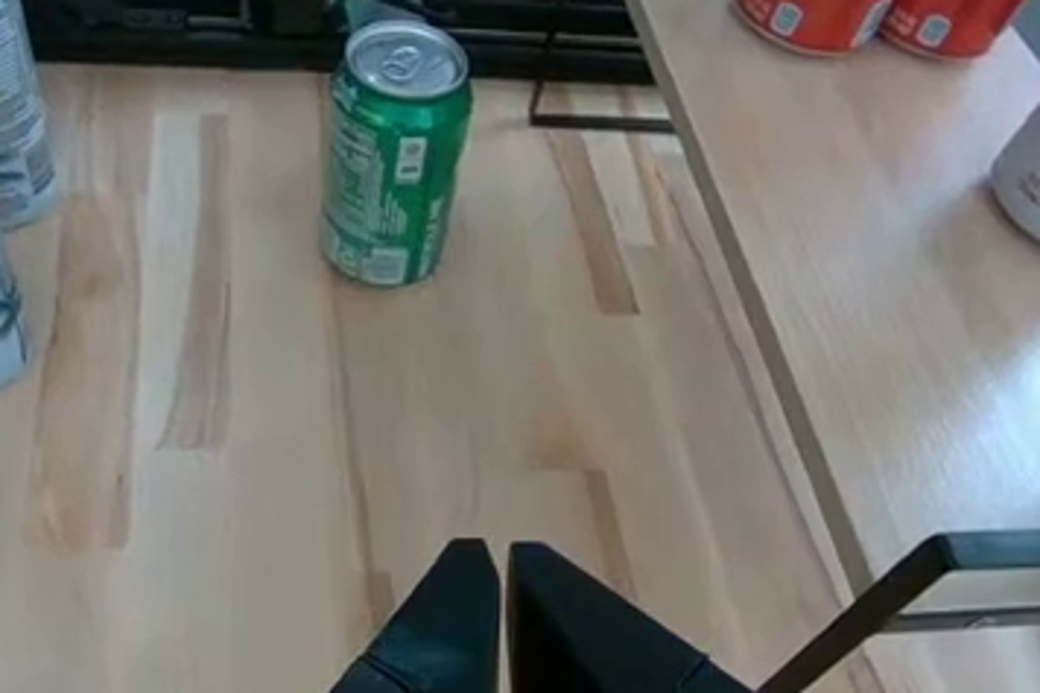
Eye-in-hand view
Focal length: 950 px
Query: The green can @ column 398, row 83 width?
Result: I'd put it at 0.060 m.
